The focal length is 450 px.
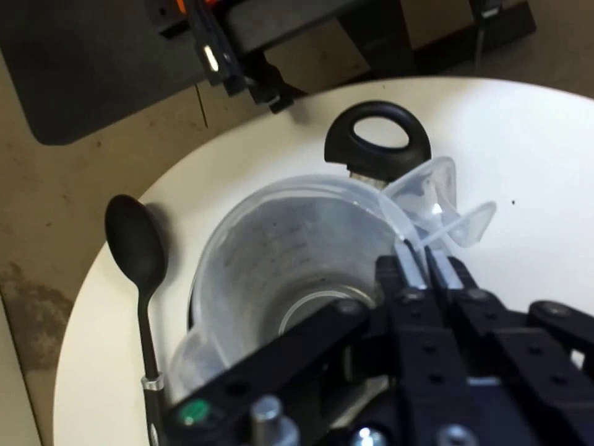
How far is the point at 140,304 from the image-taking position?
0.52 meters

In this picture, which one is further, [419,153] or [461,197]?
[461,197]

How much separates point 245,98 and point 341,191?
1.04 metres

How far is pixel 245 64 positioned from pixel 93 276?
33.5cm

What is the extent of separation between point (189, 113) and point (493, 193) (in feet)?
3.22

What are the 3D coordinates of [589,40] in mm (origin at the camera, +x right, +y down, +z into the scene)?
(654, -408, 971)

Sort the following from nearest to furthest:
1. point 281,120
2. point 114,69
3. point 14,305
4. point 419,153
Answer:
point 419,153
point 114,69
point 281,120
point 14,305

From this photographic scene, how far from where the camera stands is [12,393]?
1.52m

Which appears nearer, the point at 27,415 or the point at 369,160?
the point at 369,160

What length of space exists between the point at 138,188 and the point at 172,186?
0.87 m

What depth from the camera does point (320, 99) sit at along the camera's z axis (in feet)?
1.50

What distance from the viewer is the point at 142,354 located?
55.6 cm

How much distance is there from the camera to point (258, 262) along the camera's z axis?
0.22m

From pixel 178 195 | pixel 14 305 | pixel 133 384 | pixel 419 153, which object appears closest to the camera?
pixel 419 153

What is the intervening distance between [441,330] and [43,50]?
438mm

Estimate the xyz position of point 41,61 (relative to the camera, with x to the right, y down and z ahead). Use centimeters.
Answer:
(-22.3, -14.2, 41.6)

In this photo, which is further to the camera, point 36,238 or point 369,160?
point 36,238

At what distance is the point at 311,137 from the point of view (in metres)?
0.46

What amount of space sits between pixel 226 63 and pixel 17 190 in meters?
1.39

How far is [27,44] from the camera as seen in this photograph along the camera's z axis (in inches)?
16.46

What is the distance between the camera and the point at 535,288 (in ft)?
1.35

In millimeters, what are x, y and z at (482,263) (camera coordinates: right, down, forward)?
(178, 39, 422)

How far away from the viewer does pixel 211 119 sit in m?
1.22
